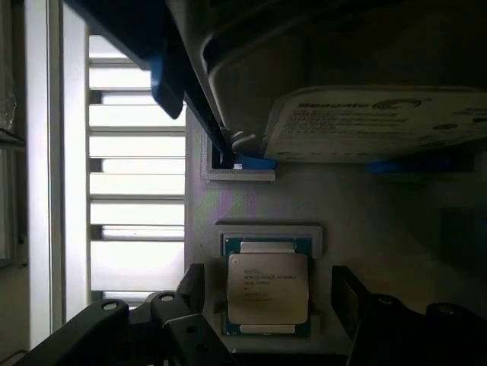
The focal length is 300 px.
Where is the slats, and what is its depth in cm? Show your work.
Location: (130, 152)
Edge pixels: (90, 170), (183, 170)
Size in the image = 183 - 90 = 93 px
Real size: about 5.7 cm
Depth = focal length * real size / size in the image = 300 * 5.7 / 93 = 18.4 cm
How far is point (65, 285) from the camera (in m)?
0.181
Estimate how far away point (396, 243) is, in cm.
16.7
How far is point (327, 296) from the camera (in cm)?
16.8
